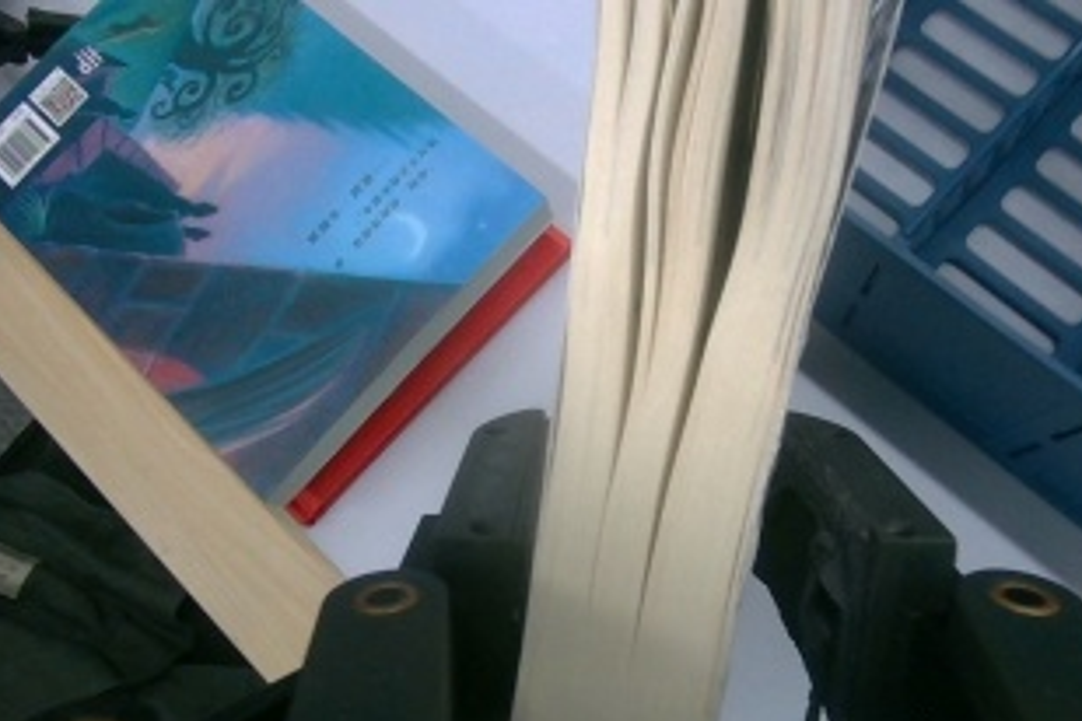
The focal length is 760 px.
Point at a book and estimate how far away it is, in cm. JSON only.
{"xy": [281, 225], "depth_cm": 32.4}
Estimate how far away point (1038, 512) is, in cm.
30.8
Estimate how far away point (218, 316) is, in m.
0.32
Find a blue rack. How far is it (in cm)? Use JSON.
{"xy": [1080, 274], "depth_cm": 32.0}
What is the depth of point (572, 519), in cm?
7.5
